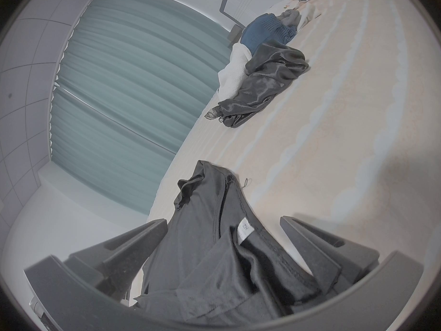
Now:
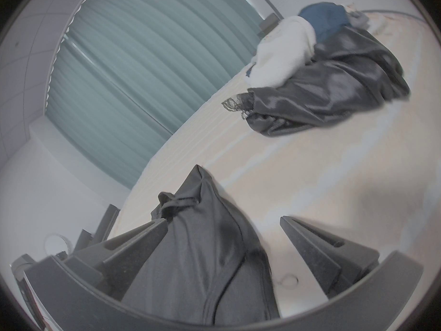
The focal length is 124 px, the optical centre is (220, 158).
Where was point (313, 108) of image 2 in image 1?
[250, 104]
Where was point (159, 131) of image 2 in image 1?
[162, 153]
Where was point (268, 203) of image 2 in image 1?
[236, 158]
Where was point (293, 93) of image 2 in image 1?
[241, 97]
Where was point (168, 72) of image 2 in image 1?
[159, 99]
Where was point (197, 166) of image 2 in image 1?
[199, 160]
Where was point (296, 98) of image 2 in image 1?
[241, 101]
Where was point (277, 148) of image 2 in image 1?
[239, 131]
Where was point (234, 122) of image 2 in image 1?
[219, 126]
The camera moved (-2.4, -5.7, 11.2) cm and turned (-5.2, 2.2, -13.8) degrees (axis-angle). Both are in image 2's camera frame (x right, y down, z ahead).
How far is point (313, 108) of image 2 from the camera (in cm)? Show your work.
Match in image 1: (250, 104)
Lens distortion: too large to triangulate
Estimated depth ~ 11.1 cm
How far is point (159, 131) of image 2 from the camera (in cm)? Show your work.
Match in image 1: (162, 153)
Lens distortion: too large to triangulate
Estimated depth ~ 151.1 cm
